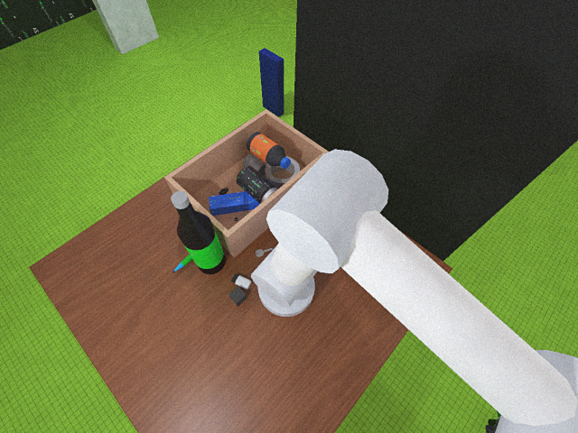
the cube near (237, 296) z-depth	76 centimeters
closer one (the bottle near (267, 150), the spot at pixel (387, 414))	the bottle near (267, 150)
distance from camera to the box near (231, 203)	89 centimeters
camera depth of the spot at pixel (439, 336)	35 centimeters
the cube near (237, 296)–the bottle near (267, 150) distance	40 centimeters
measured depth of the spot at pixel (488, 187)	90 centimeters
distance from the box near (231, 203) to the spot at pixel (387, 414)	109 centimeters
